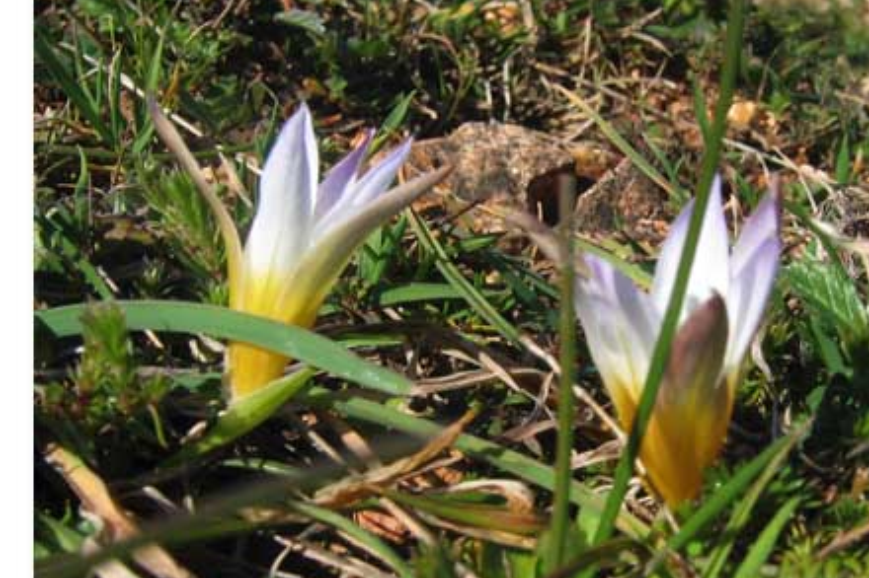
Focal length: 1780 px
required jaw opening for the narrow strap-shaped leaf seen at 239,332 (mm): 3
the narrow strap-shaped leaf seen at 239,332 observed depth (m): 0.18
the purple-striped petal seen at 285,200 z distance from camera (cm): 18
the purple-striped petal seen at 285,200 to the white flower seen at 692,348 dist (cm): 5
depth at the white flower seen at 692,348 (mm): 160
